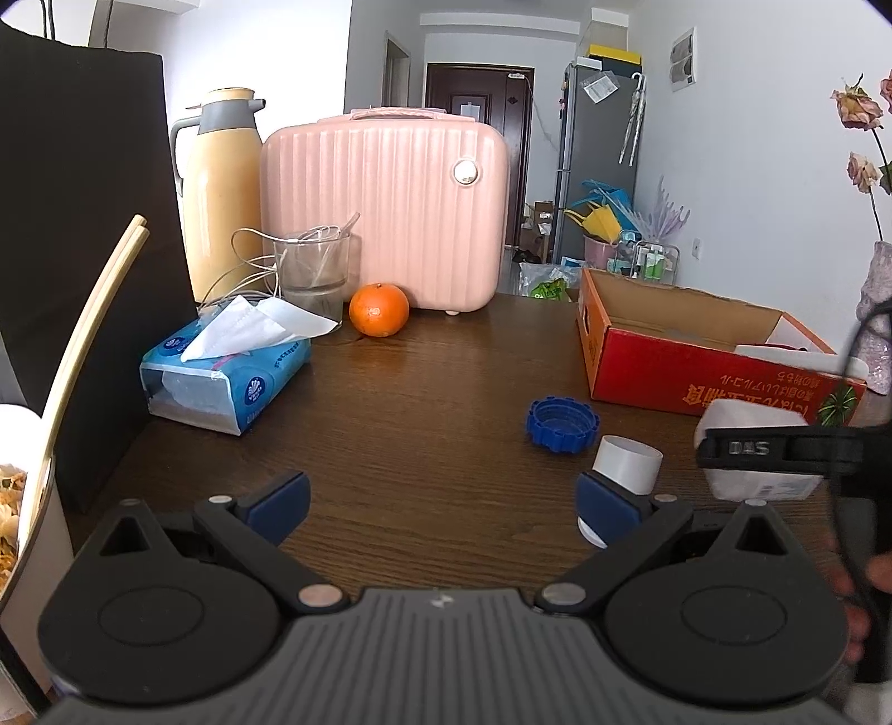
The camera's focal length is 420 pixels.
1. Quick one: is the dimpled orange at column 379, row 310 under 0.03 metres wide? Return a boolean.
False
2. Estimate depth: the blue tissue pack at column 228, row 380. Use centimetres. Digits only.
25.4
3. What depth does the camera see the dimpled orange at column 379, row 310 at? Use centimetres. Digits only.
41.6
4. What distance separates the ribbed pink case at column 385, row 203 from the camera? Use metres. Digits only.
0.433
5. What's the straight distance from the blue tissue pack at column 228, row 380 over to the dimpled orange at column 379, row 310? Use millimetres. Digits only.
192
